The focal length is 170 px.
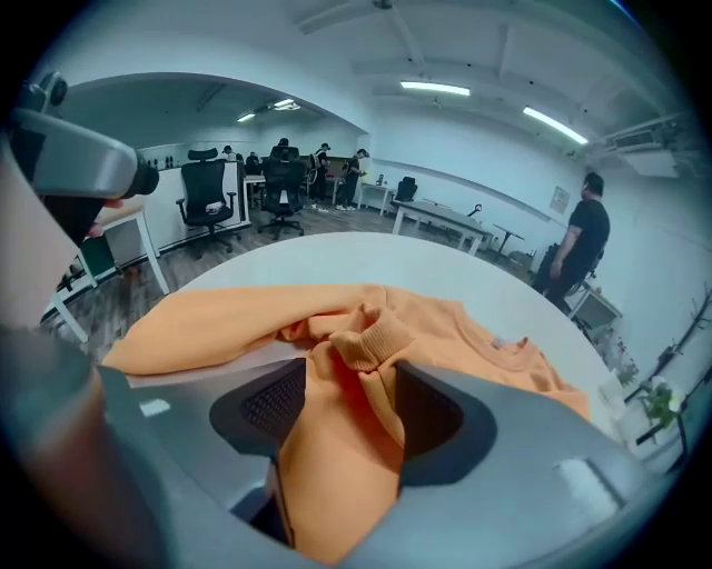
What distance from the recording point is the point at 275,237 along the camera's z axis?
2.09 m

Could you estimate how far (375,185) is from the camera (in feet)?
13.68

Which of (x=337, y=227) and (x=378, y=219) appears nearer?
(x=337, y=227)

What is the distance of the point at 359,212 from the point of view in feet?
13.62

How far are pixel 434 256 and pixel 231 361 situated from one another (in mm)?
498

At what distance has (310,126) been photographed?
4.38 metres

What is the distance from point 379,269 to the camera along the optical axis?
334mm

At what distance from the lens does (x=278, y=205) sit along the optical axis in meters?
1.89

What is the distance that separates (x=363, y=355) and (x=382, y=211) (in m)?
4.57

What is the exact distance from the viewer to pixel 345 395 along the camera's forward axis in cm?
12.2

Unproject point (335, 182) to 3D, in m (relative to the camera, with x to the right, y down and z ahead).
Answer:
(-0.507, -2.780, 4.455)

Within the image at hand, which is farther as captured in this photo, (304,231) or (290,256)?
(304,231)

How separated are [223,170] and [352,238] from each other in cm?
225.0

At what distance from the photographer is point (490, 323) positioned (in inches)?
9.75

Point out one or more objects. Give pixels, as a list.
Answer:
- cuff (366, 332)

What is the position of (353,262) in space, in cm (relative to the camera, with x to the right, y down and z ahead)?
(0.0, -3.3, 33.7)

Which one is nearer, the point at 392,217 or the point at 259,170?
the point at 259,170

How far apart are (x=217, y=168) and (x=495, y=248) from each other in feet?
18.24
